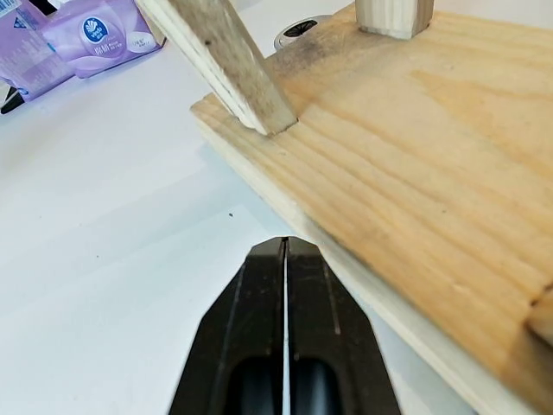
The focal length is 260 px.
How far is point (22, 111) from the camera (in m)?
0.334
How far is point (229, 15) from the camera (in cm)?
9.8
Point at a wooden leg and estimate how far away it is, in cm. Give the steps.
Location: (400, 19)
Endpoints: (357, 19), (430, 19)
Size in the image = 430 - 357 = 73 px
Real size ~ 4.2 cm
Distance = focal length * real size / size in the image = 260 * 4.2 / 73 = 15.0 cm
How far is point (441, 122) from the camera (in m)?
0.108
